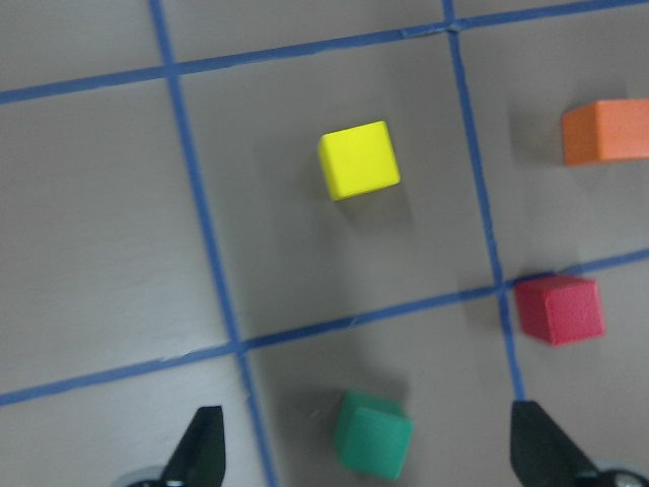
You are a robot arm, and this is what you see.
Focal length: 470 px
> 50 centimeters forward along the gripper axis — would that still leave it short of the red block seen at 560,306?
No.
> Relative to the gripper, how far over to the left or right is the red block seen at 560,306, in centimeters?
17.5 to the right
